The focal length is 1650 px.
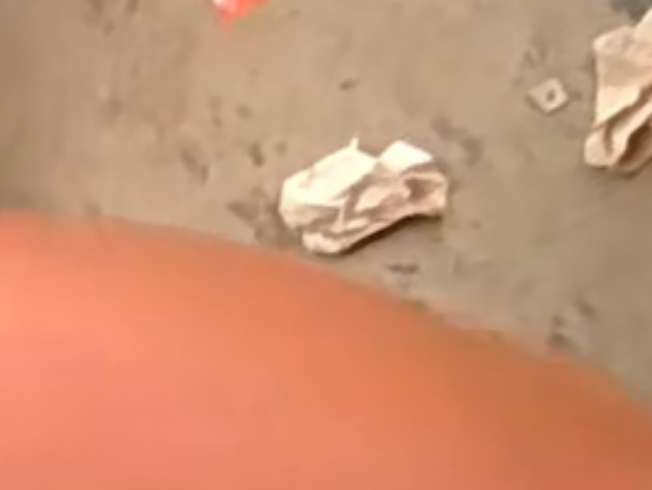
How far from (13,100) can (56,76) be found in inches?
1.12

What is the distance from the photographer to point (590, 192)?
0.89 metres

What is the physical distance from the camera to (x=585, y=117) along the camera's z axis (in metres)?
0.89

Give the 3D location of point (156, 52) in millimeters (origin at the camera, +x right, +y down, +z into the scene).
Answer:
(-94, -106, 918)

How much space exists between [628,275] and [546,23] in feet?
0.51

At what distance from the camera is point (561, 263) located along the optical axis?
859 millimetres

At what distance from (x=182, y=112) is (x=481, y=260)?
0.593ft

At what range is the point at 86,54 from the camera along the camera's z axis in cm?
91.6

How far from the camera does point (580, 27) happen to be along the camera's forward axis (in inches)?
36.27

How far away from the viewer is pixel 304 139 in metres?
0.89

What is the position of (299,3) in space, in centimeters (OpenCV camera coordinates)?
(-1.5, -13.5, 93.9)

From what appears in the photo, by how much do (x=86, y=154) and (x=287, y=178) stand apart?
0.11 m

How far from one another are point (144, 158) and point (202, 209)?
0.141 feet

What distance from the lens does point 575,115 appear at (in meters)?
0.89

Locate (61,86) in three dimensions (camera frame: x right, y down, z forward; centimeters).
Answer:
(-14.3, -8.6, 90.1)

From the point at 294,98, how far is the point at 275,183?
6.4 cm

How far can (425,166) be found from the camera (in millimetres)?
865

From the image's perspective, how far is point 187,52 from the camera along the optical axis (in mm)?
920
